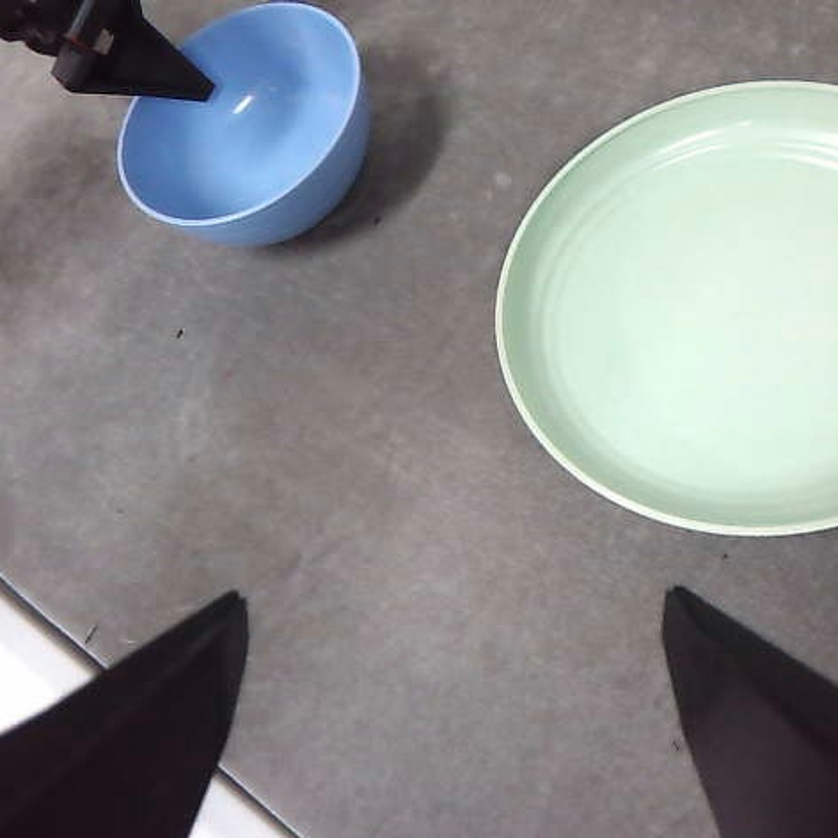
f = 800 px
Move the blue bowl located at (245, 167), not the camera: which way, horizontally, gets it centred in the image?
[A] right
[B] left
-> A
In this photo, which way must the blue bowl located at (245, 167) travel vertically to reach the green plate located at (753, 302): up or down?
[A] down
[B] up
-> A
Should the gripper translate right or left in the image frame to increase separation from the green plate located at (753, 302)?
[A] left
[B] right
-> A
